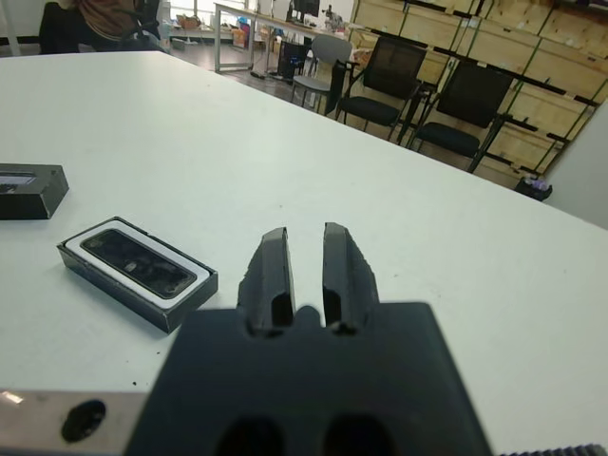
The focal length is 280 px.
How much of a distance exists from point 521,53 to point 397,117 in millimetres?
967

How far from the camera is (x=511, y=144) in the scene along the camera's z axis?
7.663ft

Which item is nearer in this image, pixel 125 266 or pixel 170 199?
pixel 125 266

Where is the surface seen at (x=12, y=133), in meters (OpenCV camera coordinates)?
(-0.375, -0.137, 0.336)

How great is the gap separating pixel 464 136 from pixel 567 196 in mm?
861

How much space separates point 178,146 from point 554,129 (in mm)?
2781

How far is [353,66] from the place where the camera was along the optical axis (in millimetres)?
2316

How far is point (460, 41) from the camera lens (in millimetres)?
2173

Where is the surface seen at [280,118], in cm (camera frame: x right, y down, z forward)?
(-6.9, -25.9, 58.2)

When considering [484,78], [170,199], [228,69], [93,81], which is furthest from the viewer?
[228,69]

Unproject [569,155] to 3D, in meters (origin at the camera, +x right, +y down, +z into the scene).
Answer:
(1.927, -0.667, 2.087)

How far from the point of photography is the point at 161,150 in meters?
0.379

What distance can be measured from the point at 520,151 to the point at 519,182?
0.841 ft

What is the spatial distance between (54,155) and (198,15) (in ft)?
13.804

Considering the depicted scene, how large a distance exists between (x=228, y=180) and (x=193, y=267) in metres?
0.175

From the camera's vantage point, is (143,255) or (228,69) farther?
(228,69)

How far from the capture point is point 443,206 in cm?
42.7

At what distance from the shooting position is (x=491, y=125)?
218.6 centimetres

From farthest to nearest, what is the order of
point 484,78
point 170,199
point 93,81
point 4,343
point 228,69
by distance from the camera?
point 228,69 → point 484,78 → point 93,81 → point 170,199 → point 4,343

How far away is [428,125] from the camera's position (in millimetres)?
2229

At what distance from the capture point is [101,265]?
195 mm

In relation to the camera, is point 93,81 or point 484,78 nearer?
point 93,81

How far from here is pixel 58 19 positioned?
1435 millimetres
